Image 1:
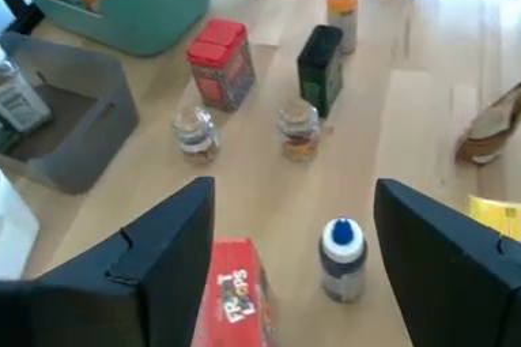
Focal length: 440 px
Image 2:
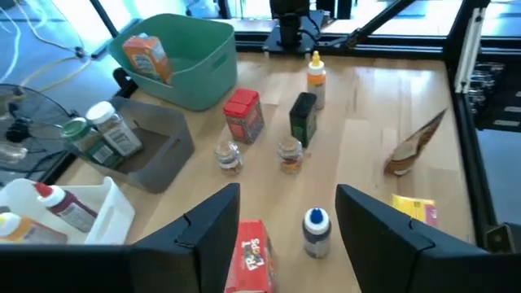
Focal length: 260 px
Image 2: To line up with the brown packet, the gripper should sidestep right.
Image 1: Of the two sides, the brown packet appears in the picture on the right.
